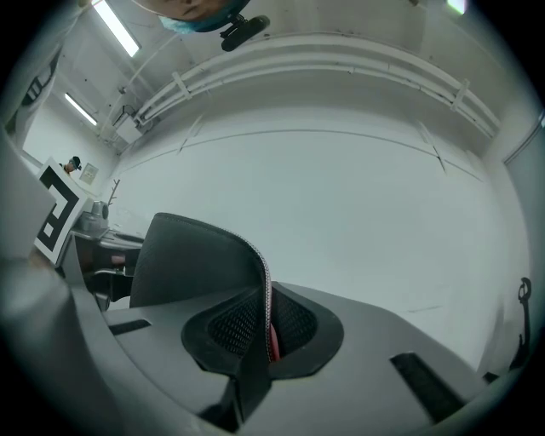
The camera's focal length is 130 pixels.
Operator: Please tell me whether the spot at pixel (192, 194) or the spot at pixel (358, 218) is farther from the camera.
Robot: spot at pixel (192, 194)
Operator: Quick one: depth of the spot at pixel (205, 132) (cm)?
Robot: 107.9
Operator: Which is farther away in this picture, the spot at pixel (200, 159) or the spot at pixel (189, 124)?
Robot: spot at pixel (189, 124)
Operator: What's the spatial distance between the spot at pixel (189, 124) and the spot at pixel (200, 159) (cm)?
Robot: 100.3
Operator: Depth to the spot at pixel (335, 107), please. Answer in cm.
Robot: 84.9
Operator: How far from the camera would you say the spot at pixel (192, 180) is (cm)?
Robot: 82.7
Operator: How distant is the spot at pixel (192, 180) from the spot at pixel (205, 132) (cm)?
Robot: 66.3
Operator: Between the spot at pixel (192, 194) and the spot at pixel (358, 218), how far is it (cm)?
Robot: 97.4
